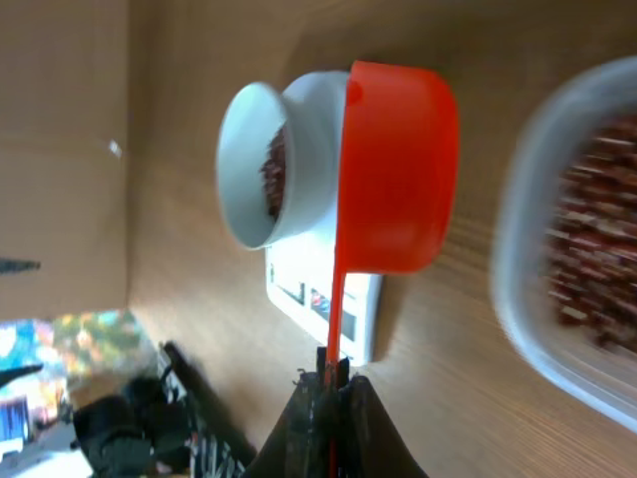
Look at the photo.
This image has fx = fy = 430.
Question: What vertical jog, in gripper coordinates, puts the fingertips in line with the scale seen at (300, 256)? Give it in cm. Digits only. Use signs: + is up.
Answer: -10.4

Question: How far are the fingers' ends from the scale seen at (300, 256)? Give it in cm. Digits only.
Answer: 29.5

